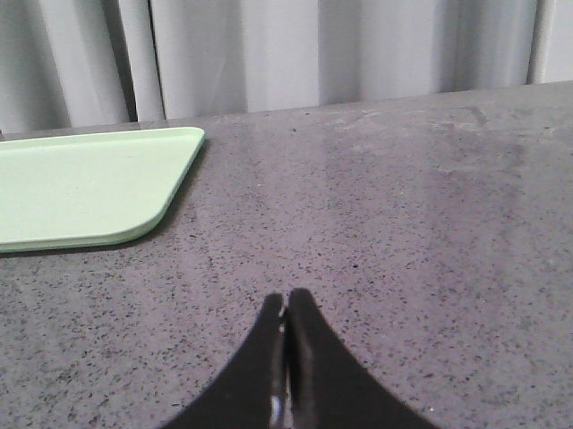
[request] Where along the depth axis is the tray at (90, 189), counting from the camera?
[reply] Approximately 41.8 cm
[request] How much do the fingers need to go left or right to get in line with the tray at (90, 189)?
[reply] Left: 18.7 cm
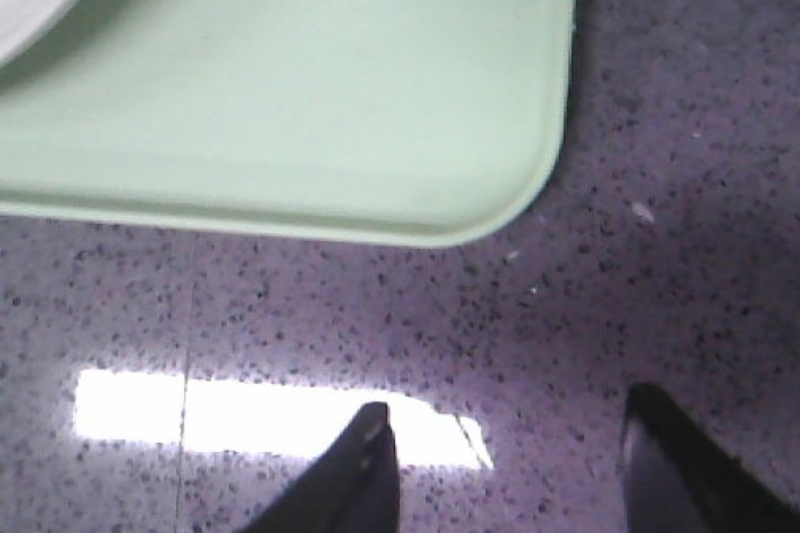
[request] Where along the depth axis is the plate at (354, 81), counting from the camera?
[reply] Approximately 21.6 cm
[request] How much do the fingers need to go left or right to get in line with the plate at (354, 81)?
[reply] Left: 4.5 cm
